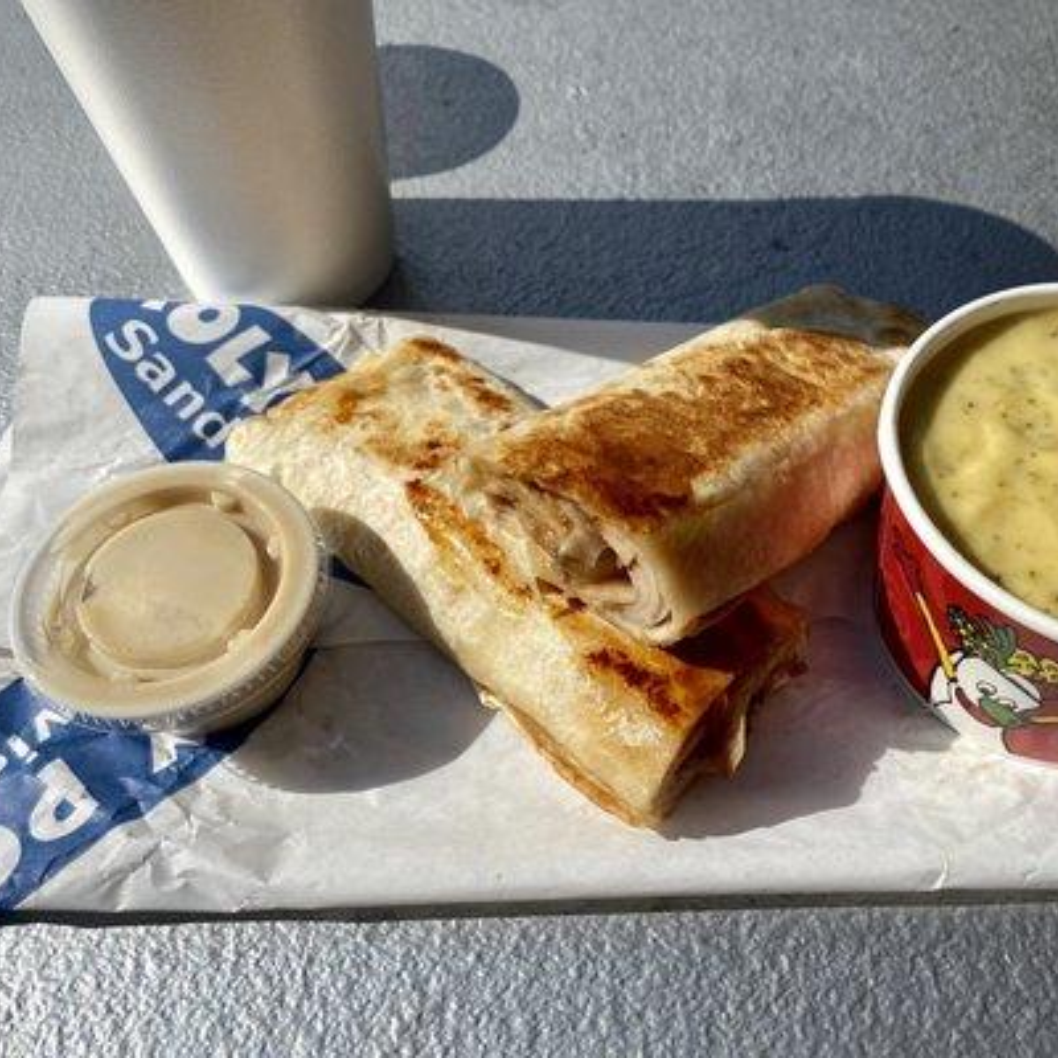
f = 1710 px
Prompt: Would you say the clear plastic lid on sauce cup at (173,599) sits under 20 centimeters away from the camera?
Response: No

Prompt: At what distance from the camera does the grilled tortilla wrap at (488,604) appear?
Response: 36.9 centimeters

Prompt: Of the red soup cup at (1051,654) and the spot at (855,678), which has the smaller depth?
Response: The red soup cup at (1051,654)

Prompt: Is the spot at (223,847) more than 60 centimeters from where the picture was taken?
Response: No

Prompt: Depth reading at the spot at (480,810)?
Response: 36.0 centimeters

